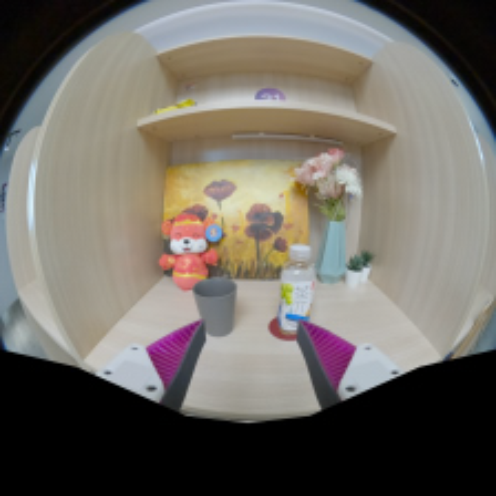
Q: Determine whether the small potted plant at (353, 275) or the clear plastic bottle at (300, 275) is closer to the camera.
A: The clear plastic bottle
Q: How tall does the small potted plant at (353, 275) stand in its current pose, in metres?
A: 0.09 m
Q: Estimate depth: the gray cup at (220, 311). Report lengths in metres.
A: 0.34 m
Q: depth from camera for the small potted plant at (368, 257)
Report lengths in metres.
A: 0.57 m
